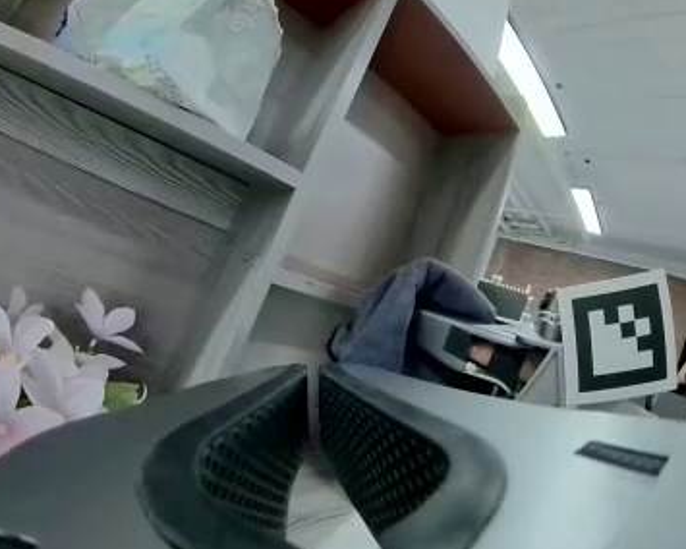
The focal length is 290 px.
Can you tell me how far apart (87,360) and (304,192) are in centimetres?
20.0

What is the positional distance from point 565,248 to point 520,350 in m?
4.916

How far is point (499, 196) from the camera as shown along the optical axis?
33.7 cm

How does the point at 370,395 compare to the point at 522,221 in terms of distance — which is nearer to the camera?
the point at 370,395

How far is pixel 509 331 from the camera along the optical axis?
18.5cm

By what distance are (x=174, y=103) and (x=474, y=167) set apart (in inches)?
14.76

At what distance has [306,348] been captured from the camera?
1.296 feet

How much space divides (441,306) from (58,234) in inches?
13.21

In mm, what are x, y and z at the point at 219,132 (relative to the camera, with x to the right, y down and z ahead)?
(-71, -80, 144)

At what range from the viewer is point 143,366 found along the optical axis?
0.908 feet

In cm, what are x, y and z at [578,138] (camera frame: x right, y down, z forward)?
(223.7, -116.0, 216.3)

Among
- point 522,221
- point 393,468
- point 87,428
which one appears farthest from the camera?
point 522,221

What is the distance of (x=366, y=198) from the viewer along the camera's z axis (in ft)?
1.237

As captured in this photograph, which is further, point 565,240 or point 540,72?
point 565,240

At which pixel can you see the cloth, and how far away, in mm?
(400, 312), 203 mm

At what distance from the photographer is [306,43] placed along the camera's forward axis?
0.872 feet

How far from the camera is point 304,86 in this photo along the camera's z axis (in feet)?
0.800

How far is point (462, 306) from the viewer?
0.694 ft
